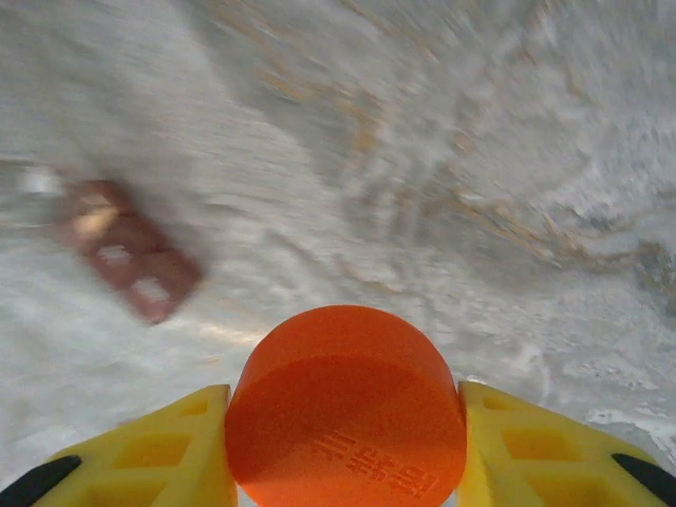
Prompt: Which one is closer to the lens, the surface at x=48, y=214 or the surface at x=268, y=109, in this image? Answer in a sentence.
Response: The surface at x=268, y=109 sits closer.

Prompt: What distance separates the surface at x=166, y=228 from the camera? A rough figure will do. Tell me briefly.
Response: Roughly 24 centimeters from the viewpoint.

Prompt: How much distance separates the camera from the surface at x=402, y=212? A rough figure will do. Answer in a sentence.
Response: I'd say 22 centimeters.

